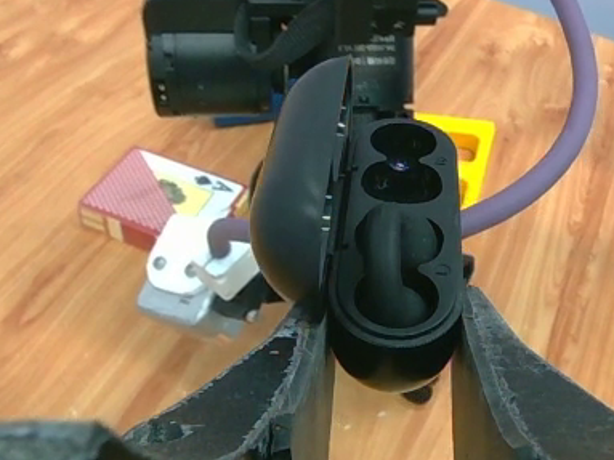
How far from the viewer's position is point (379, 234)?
0.395ft

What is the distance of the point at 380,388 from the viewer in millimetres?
121

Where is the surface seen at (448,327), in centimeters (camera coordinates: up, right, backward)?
(-1.7, 2.4, -11.6)

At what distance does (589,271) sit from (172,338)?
287mm

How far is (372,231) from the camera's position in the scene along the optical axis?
0.398 feet

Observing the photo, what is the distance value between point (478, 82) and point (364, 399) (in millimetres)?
343

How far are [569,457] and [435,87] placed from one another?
0.574 m

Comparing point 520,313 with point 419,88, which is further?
point 419,88

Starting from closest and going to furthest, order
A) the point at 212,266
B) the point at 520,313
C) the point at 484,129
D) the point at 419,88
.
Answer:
the point at 212,266
the point at 520,313
the point at 484,129
the point at 419,88

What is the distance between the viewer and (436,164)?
0.144m

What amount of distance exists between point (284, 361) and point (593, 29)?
76.7 cm

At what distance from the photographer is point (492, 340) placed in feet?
0.352

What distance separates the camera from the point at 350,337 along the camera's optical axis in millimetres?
116

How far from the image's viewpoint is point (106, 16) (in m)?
0.645

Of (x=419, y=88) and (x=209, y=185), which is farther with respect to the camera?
(x=419, y=88)

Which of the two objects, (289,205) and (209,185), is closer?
(289,205)

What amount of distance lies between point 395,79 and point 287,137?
189mm

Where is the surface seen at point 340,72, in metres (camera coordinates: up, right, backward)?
(0.032, 0.007, -0.139)

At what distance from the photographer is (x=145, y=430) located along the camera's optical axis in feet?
0.254

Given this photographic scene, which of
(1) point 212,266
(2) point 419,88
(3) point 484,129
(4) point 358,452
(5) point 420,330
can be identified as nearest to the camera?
(5) point 420,330

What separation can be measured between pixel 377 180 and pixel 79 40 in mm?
537

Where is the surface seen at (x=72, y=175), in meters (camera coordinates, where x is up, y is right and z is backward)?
(0.038, -0.161, -0.510)

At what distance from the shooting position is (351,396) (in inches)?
15.90
